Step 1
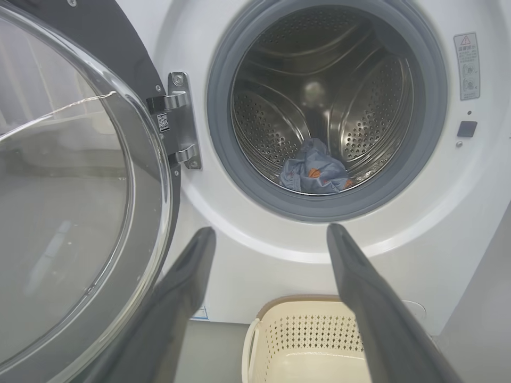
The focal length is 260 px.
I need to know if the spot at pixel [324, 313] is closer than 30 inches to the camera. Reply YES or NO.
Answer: YES
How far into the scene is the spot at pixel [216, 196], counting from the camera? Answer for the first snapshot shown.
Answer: 18.1 inches from the camera.
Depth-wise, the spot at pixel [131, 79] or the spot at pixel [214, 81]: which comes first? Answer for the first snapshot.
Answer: It's the spot at pixel [131, 79].
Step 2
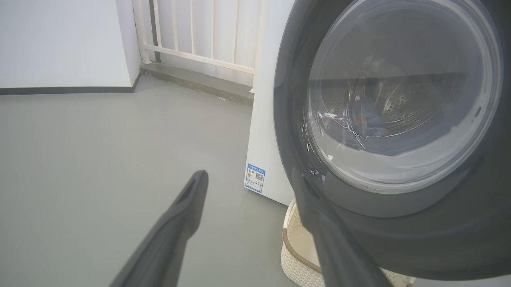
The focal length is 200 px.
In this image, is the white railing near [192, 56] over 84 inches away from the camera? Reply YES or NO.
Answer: NO
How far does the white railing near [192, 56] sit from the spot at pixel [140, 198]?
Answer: Roughly 47.2 inches.
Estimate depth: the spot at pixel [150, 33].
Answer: It's 58.5 inches away.
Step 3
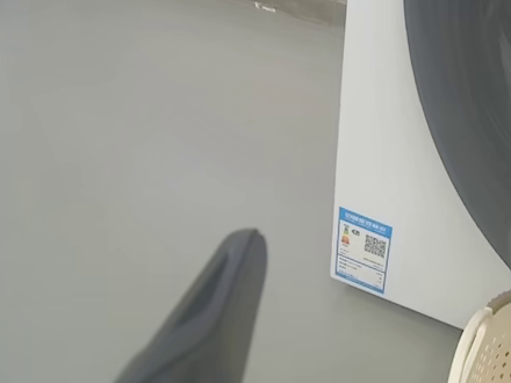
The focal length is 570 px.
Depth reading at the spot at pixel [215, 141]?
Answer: The camera is 36.1 inches from the spot at pixel [215, 141].
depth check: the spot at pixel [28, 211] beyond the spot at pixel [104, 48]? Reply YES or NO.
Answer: NO
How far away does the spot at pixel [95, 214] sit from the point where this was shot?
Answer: Around 30.7 inches.
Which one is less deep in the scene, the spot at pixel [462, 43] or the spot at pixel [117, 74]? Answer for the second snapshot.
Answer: The spot at pixel [462, 43] is closest.
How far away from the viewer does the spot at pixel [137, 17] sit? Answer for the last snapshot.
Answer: It's 49.3 inches away.
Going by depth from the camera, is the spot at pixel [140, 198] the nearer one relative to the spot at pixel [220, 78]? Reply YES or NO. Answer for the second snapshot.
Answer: YES
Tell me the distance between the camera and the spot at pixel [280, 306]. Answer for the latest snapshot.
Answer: Roughly 26.1 inches.
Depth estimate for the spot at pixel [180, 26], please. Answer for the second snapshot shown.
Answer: The spot at pixel [180, 26] sits about 53.8 inches away.
